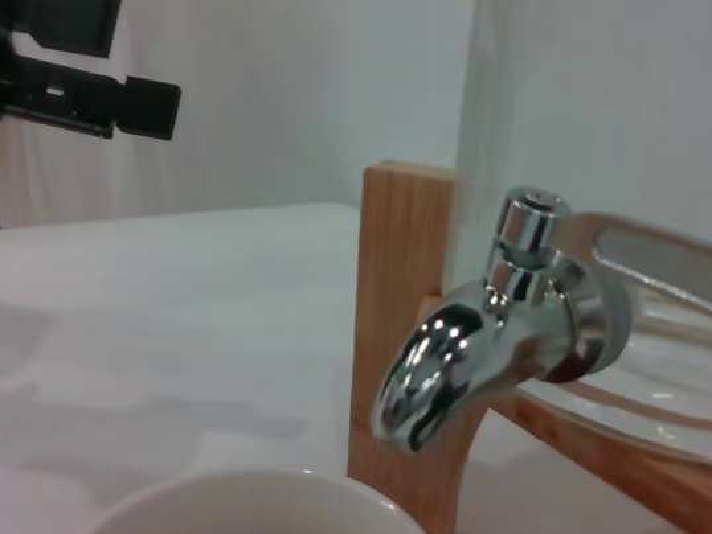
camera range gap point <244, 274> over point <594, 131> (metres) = 0.415
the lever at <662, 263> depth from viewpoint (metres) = 0.151
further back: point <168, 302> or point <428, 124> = point <428, 124>
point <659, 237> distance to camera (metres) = 0.152
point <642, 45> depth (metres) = 0.181
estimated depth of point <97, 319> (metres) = 0.518
